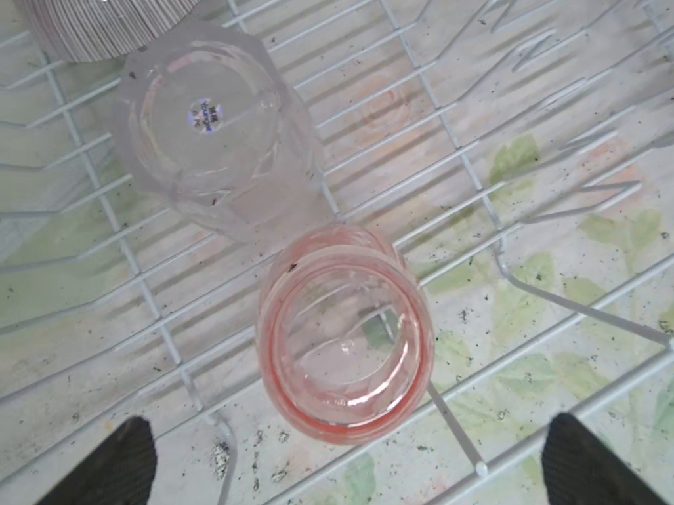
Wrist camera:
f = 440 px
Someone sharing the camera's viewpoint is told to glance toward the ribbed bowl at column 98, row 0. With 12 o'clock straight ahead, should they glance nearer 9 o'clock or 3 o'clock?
9 o'clock

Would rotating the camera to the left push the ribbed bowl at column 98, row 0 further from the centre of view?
no

